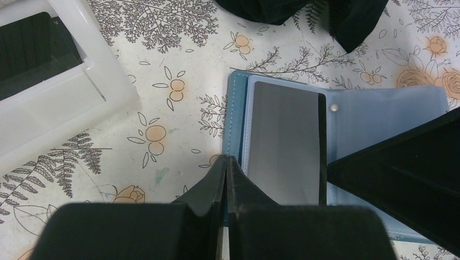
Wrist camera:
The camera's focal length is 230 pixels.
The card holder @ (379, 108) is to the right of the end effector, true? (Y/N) Y
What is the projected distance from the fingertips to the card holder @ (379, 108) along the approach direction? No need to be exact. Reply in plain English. Measured along the approach axis, the fingertips are short of the card holder @ (379, 108) by 3 centimeters.
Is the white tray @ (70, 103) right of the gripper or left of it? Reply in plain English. Relative to my fingers, the white tray @ (70, 103) is on my left.
